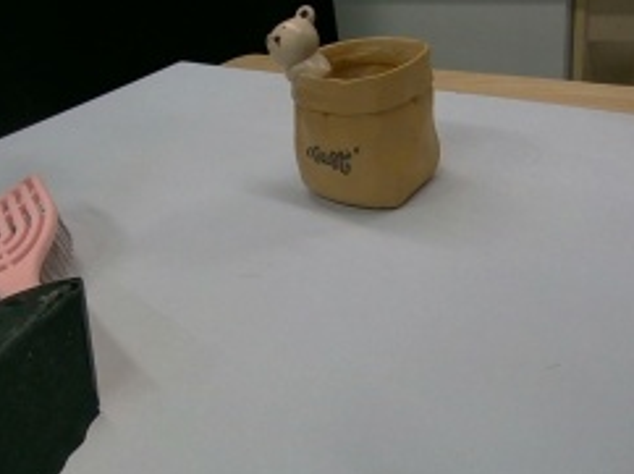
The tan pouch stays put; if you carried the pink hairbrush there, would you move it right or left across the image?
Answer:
right
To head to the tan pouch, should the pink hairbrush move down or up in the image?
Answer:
up
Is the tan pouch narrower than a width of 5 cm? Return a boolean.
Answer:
False
